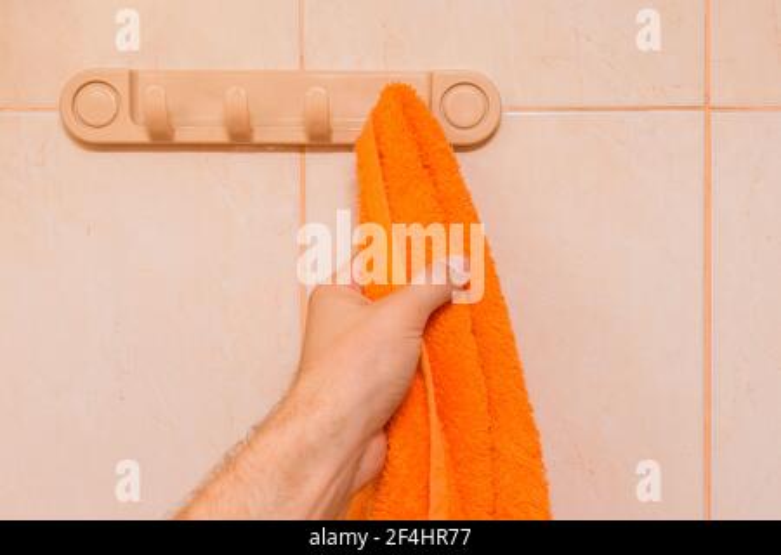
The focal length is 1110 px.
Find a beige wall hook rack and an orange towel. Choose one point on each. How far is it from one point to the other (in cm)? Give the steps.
Beige wall hook rack: pixel (261, 104), depth ≈ 74.2 cm
Orange towel: pixel (462, 349), depth ≈ 68.5 cm
Gap in the image plane ≈ 20.7 cm
Depth gap = 74.2 - 68.5 = 5.7 cm
Total distance = √(gap in the image plane² + depth gap²) = √(20.7² + 5.7²) = 21.5 cm
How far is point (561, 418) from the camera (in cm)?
76.7
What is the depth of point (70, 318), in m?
0.762
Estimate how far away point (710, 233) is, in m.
0.767
